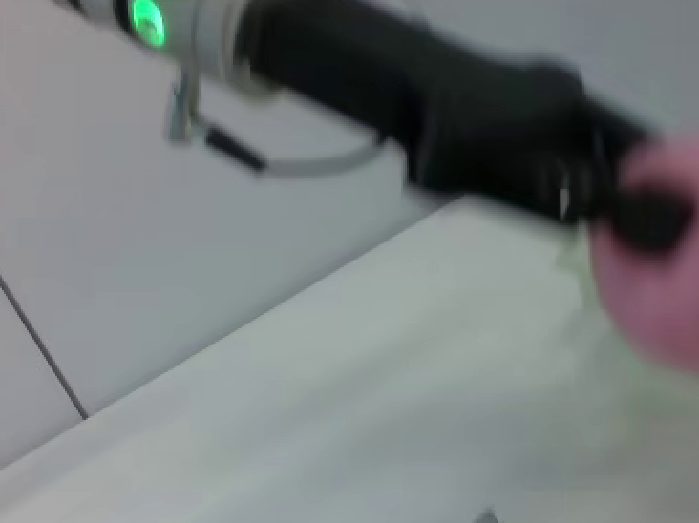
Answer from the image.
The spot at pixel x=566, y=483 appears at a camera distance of 479 mm.
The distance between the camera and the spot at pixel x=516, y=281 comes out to 748 mm.
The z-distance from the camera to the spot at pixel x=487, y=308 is 725 mm.
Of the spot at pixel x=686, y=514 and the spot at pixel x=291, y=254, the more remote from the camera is the spot at pixel x=291, y=254.
